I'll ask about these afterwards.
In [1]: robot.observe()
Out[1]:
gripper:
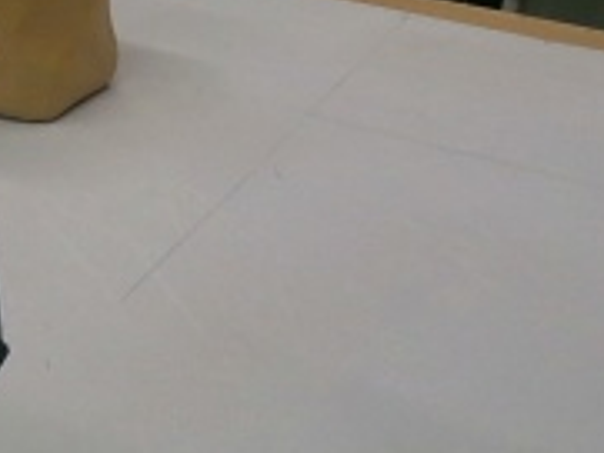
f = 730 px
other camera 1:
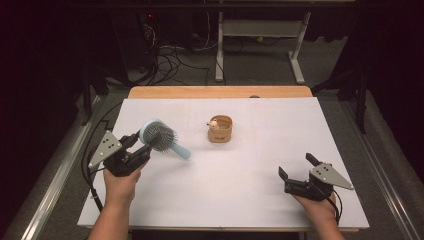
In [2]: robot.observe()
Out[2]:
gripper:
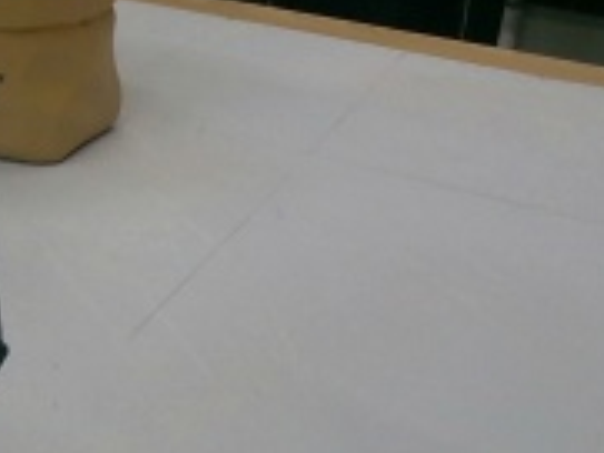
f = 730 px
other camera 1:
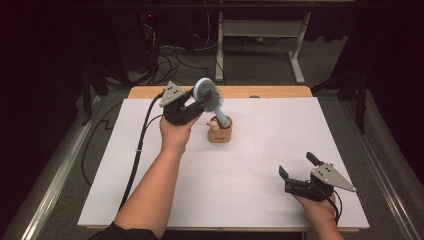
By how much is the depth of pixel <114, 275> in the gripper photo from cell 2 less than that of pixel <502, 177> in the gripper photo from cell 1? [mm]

38

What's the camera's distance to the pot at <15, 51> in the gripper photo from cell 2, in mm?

269

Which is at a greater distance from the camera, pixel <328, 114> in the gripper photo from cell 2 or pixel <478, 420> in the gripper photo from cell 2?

pixel <328, 114> in the gripper photo from cell 2

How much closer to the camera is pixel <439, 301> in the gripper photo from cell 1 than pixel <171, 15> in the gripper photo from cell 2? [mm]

259

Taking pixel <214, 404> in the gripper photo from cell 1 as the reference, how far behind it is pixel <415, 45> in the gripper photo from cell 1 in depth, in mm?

205

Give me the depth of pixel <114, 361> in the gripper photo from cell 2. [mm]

206

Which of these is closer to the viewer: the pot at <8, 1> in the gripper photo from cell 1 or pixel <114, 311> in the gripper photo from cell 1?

pixel <114, 311> in the gripper photo from cell 1

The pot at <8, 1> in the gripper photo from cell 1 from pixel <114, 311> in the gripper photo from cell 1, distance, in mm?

132

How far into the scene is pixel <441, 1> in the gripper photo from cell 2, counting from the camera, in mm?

1697

